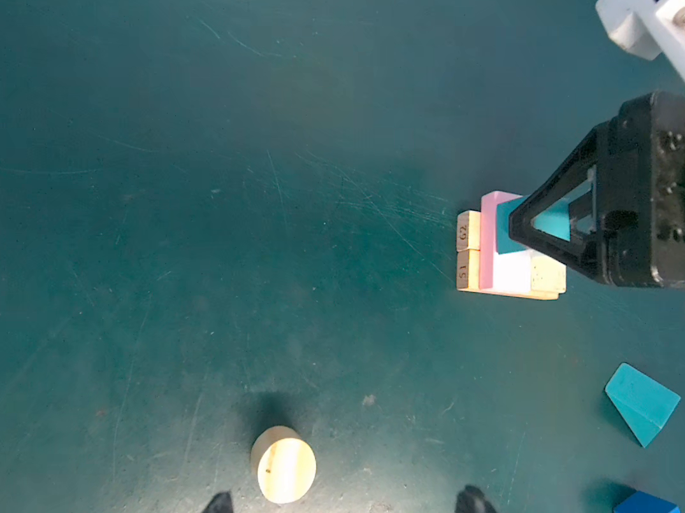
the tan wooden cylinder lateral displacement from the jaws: Left: 2.8 cm
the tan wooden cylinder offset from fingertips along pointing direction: 8.9 cm
